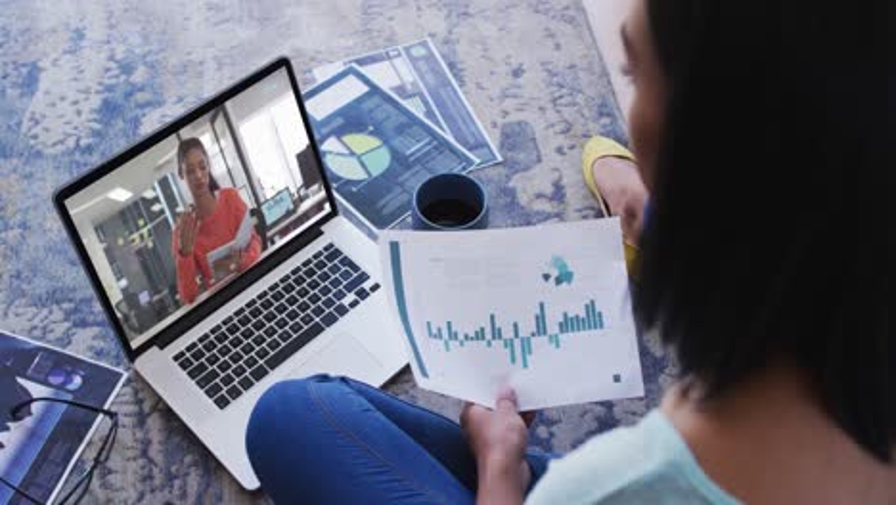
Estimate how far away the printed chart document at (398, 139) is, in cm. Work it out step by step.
Opposite edges: (303, 94), (474, 163)
Real span ≈ 23.5 cm
Span in pixels = √((474 - 303)² + (163 - 94)²) = 184 px
Focal length ≈ 950 px
Depth = focal length · real span / span in pixels = 950 · 23.5 / 184 = 121.3 cm
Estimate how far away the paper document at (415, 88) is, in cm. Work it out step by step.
Opposite edges: (323, 65), (501, 162)
Real span ≈ 27.4 cm
Span in pixels = √((501 - 323)² + (162 - 65)²) = 203 px
Depth = focal length · real span / span in pixels = 950 · 27.4 / 203 = 128.2 cm
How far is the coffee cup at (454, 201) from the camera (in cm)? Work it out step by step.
Opposite edges: (412, 202), (486, 202)
Real span ≈ 7.7 cm
Span in pixels = 486 - 412 = 74 px
Depth = focal length · real span / span in pixels = 950 · 7.7 / 74 = 98.9 cm
